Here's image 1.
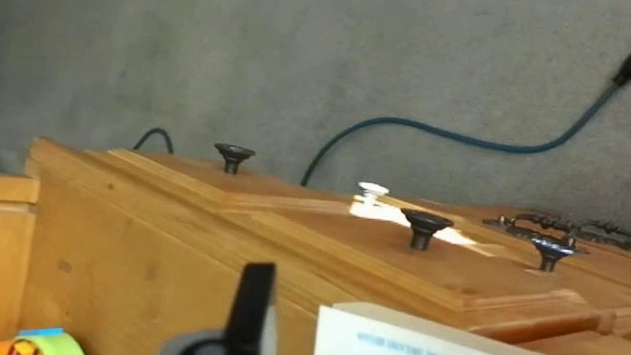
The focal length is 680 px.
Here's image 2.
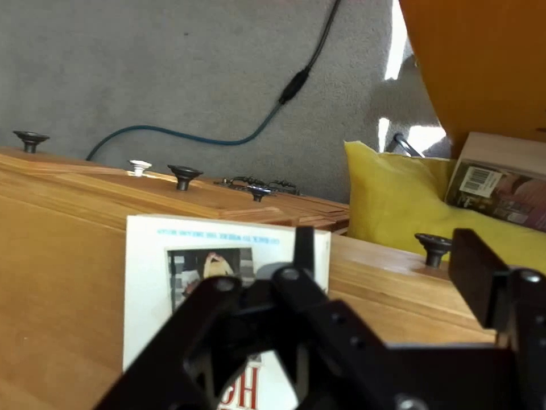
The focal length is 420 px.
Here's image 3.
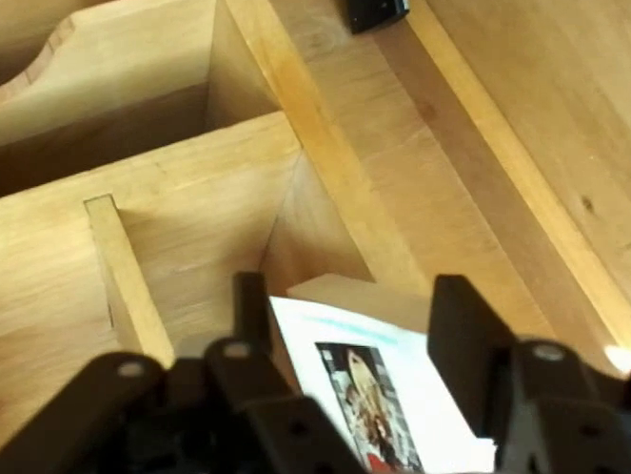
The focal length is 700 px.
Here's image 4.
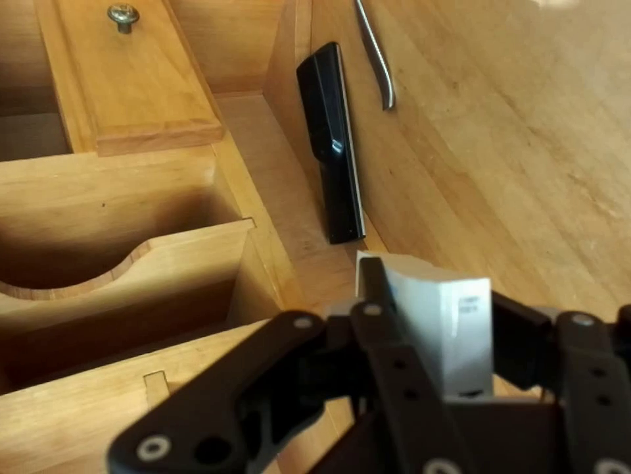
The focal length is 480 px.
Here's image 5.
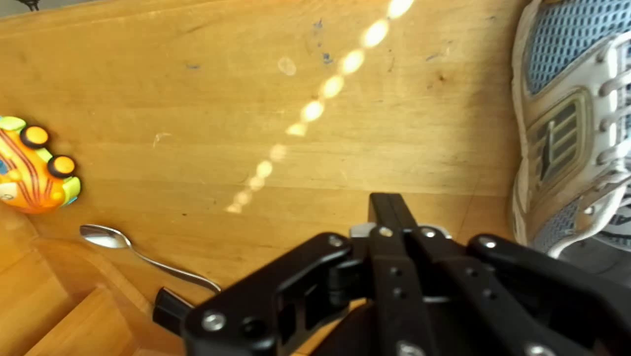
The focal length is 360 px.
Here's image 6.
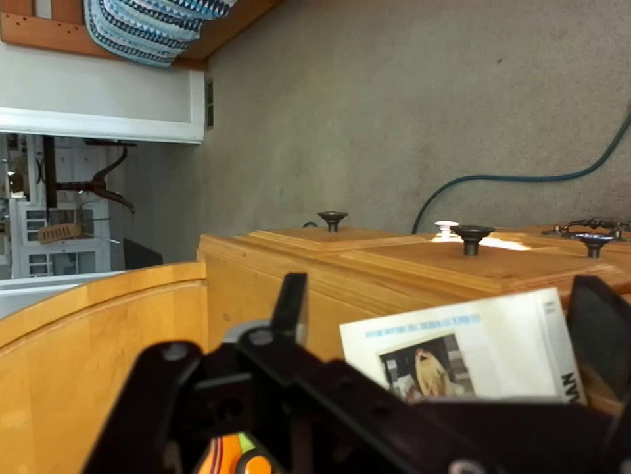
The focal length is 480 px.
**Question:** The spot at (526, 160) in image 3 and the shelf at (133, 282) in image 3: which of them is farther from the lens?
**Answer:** the spot at (526, 160) in image 3

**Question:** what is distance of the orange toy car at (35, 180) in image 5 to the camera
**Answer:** 0.42 meters

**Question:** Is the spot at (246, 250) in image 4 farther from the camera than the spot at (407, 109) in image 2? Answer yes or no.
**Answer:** no

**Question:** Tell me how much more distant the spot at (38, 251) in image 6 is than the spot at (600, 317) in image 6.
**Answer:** 5.95 meters

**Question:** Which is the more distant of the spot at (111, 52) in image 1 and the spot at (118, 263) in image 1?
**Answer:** the spot at (111, 52) in image 1

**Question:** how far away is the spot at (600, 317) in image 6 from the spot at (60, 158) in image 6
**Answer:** 5.88 meters

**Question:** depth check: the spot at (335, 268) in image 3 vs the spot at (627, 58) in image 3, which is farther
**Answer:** the spot at (627, 58) in image 3

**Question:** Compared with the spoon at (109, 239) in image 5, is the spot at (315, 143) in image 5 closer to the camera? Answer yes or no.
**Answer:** yes

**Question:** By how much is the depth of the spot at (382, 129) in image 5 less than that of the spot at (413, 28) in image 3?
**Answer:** 0.12 meters

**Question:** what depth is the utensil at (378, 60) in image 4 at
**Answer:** 0.41 meters

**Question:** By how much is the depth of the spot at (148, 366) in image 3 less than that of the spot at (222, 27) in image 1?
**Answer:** 1.58 meters

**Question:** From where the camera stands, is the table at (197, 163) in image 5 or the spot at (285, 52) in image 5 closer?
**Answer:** the spot at (285, 52) in image 5

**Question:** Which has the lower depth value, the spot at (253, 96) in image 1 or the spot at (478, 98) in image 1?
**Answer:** the spot at (478, 98) in image 1

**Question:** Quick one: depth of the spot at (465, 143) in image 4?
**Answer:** 0.35 meters

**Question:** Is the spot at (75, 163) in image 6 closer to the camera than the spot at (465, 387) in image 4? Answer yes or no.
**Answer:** no

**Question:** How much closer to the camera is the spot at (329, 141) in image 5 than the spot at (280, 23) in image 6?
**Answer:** 1.72 meters

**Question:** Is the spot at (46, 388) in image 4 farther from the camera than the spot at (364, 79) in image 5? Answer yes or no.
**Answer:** no

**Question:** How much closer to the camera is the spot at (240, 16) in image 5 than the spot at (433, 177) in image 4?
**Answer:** 0.09 meters

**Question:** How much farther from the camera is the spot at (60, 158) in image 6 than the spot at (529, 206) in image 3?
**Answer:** 4.85 meters

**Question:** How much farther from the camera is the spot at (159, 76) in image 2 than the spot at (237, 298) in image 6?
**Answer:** 0.74 meters

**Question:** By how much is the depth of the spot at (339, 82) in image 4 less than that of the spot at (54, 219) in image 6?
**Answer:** 5.66 meters

